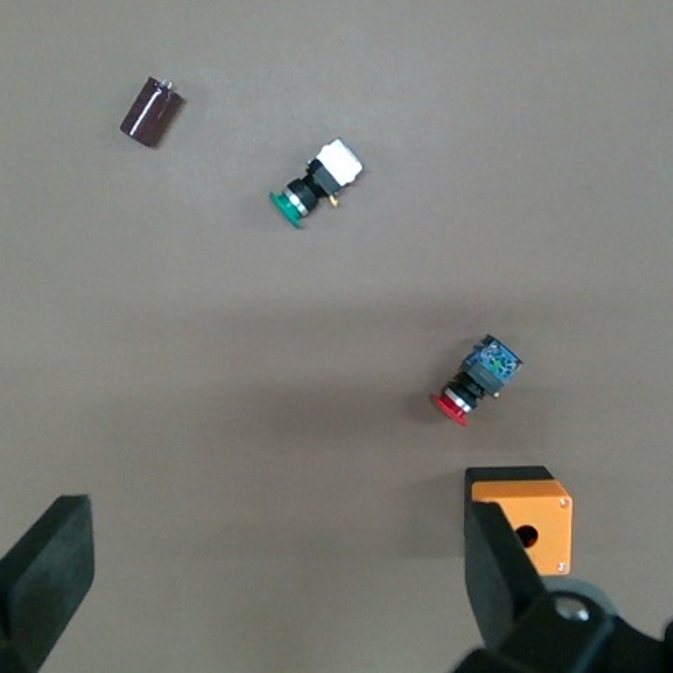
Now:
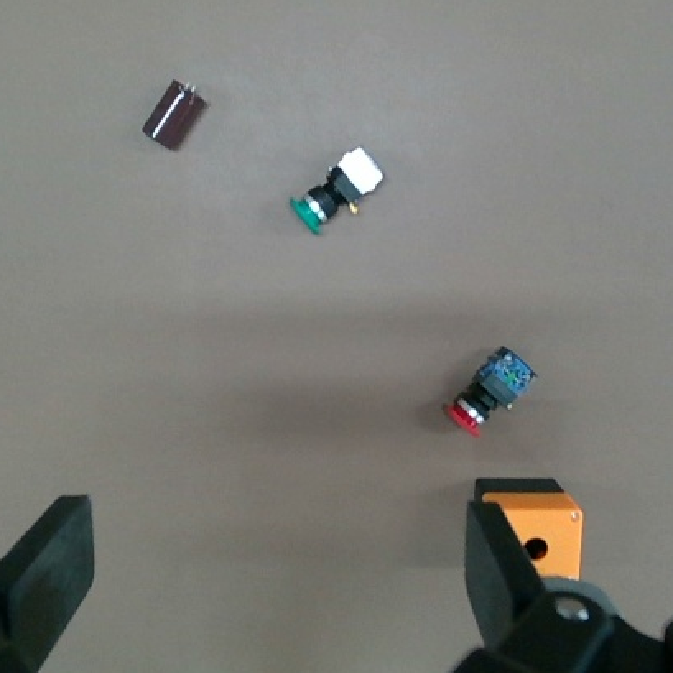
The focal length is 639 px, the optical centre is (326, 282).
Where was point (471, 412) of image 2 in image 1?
[458, 401]
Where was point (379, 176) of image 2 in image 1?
[358, 168]
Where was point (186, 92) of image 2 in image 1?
[163, 89]
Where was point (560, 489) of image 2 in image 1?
[550, 476]
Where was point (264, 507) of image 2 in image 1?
[254, 502]
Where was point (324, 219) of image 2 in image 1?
[305, 212]
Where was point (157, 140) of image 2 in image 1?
[135, 138]
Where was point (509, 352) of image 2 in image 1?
[494, 341]
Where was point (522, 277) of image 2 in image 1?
[505, 264]
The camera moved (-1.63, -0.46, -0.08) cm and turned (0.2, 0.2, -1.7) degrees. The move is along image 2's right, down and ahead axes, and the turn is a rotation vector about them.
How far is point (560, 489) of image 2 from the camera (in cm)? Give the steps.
In image 1: (550, 476)
Lens distortion: small
Without the rotation = (550, 476) rotated by (-0.2, -0.2, 1.7) degrees = (542, 485)
Shift in x = 542 − 560 = -18 px
Pixels from centre = 542 − 326 = 216 px
Depth = (focal length × move right − pixels from centre × move ahead) ÷ shift = (639 × (-1.63) − 216 × (-0.08)) ÷ (-18) = (-1041.57 − (-17.28)) ÷ (-18) = -1024.29 ÷ (-18) = 56.9 cm
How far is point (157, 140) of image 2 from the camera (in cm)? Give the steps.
In image 1: (135, 138)
Lens distortion: small
Without the rotation = (135, 138) rotated by (-0.2, -0.2, 1.7) degrees = (137, 135)
Shift in x = 137 − 157 = -20 px
Pixels from centre = 137 − 326 = -189 px
Depth = (focal length × move right − pixels from centre × move ahead) ÷ shift = (639 × (-1.63) − (-189) × (-0.08)) ÷ (-20) = (-1041.57 − 15.12) ÷ (-20) = -1056.69 ÷ (-20) = 52.8 cm
